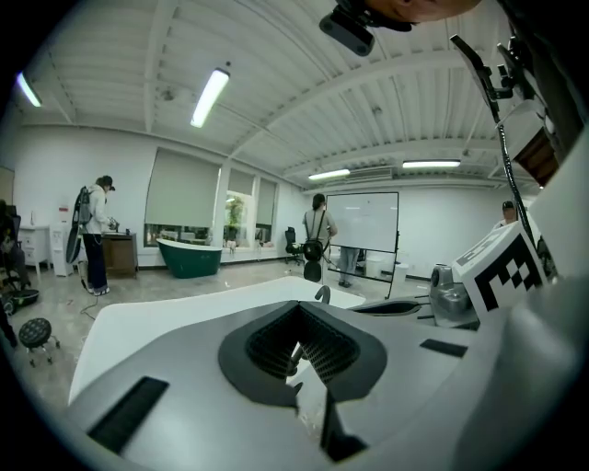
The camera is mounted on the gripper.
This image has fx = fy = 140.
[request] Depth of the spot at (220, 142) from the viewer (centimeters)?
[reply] 259.4cm from the camera.
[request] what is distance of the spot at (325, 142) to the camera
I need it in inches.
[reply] I'd estimate 100.7in.
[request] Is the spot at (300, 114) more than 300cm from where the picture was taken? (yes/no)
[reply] no
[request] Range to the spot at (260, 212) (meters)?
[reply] It's 4.158m away.
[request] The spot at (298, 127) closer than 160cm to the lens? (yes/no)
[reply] no
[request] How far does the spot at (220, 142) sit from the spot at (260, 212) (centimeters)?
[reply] Best guess: 222.3cm.
